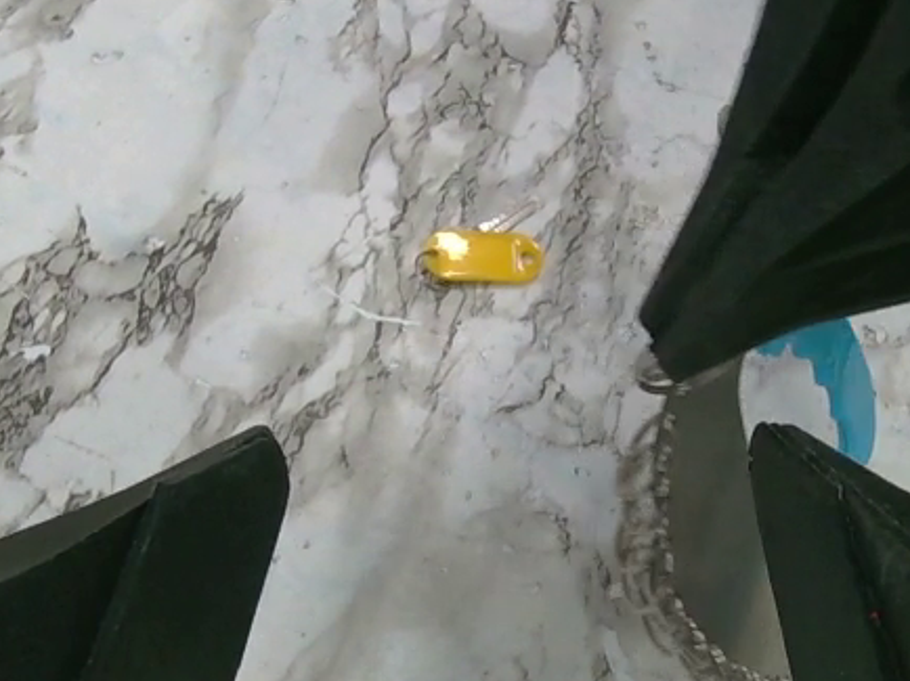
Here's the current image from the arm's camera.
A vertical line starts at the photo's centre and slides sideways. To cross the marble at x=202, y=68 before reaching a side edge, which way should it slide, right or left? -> Left
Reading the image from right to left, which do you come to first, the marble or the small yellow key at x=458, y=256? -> The small yellow key
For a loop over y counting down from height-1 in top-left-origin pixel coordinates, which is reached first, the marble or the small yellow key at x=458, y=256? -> The small yellow key
